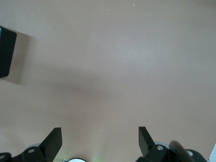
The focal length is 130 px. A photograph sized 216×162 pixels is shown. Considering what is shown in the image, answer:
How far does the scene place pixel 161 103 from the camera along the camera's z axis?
0.659 metres

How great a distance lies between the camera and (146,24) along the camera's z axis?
60.0 cm

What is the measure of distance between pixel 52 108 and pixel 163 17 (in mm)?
704

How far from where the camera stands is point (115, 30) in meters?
0.609

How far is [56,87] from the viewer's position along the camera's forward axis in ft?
2.176

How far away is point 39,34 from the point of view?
624 millimetres

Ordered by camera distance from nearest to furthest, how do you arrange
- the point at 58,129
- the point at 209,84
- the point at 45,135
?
the point at 58,129
the point at 209,84
the point at 45,135

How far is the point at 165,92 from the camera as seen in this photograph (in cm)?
64.9

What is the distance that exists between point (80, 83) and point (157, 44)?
0.416 meters

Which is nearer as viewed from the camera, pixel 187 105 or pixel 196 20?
pixel 196 20

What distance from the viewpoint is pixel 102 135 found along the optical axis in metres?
0.698

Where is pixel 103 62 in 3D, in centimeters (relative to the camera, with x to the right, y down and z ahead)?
(-2.5, -9.3, 63.5)

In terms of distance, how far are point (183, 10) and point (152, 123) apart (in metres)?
0.556

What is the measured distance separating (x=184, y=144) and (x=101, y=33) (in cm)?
71.4

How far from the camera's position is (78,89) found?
66.2 centimetres

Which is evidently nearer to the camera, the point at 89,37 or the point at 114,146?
the point at 89,37

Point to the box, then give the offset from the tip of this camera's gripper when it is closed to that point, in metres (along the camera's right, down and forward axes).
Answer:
(7,52), offset (-0.452, -0.193, 0.423)

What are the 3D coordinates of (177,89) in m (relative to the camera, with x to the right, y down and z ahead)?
(0.343, 0.040, 0.644)
